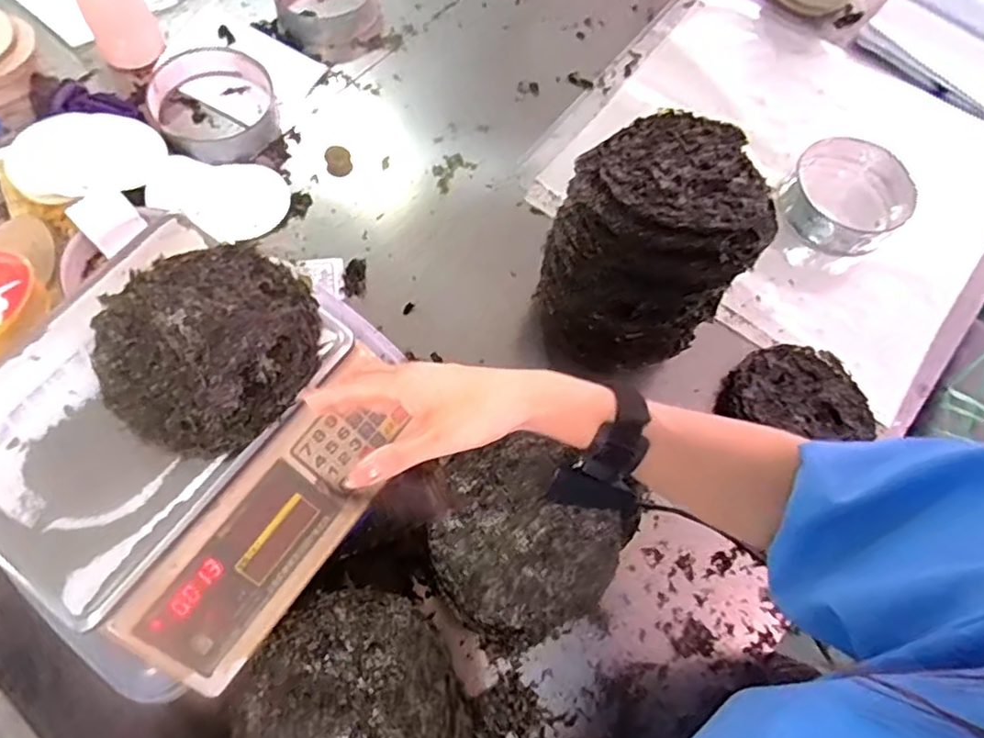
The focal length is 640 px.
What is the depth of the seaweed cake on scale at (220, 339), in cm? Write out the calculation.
Endpoints: (92, 349), (320, 348)
Real size ≈ 19.2 cm
Apparent size = √((320 − 92)² + (349 − 348)²) = 228 px
Distance = focal length × real size / apparent size = 640 × 19.2 / 228 = 53.9 cm
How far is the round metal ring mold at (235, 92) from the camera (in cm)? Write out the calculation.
Endpoints: (145, 107), (278, 107)
Real size ≈ 20.6 cm
Apparent size = 278 − 145 = 133 px
Distance = focal length × real size / apparent size = 640 × 20.6 / 133 = 99.1 cm
